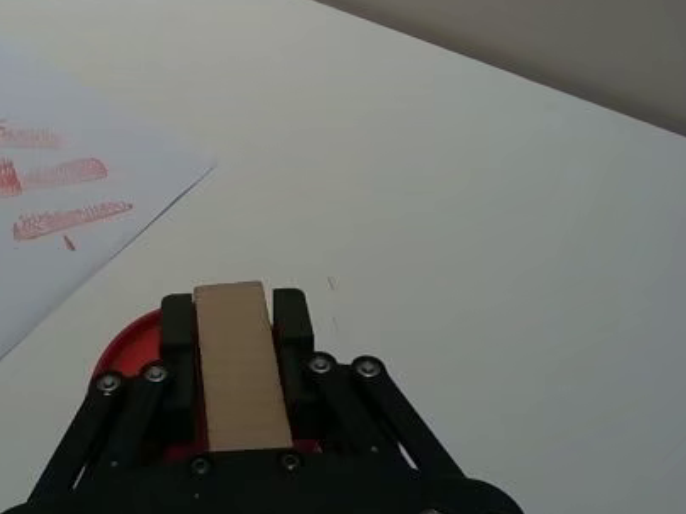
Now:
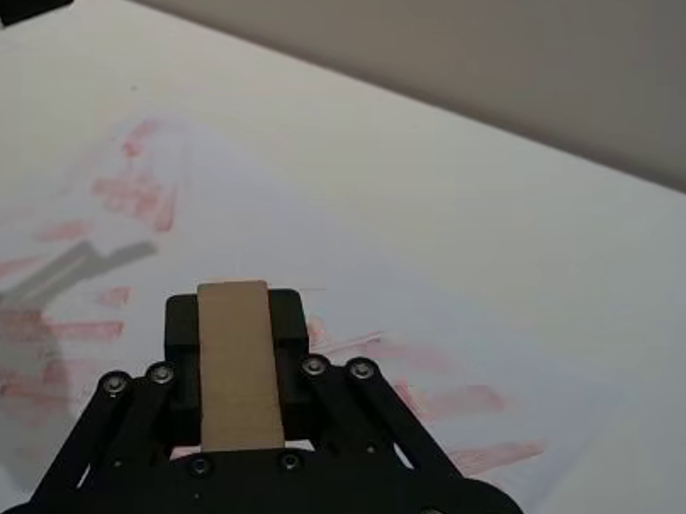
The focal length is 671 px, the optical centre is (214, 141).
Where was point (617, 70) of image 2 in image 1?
out of view
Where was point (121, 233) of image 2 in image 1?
out of view
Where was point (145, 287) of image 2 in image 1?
out of view
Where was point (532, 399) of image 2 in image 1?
[139, 173]
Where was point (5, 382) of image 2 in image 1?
out of view
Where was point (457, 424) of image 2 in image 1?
[61, 196]
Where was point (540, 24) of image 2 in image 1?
out of view
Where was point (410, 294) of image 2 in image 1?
[42, 92]
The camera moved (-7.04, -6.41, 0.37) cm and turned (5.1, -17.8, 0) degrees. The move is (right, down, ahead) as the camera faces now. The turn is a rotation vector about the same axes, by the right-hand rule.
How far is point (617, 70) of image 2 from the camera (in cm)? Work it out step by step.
Match in image 1: out of view, so can't triangulate
Depth ≈ 33.6 cm
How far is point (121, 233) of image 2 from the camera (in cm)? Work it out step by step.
Match in image 1: out of view, so can't triangulate
Depth ≈ 34.6 cm
